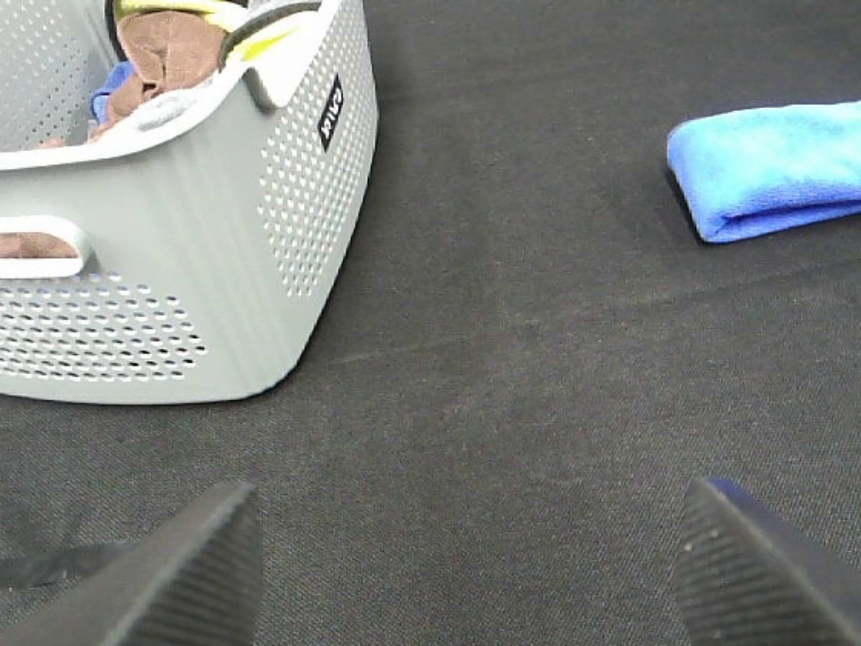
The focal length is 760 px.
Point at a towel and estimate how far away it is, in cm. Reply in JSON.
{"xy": [764, 169], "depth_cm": 49.1}
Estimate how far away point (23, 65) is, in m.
0.570
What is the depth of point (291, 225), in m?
0.428
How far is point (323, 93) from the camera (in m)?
0.459
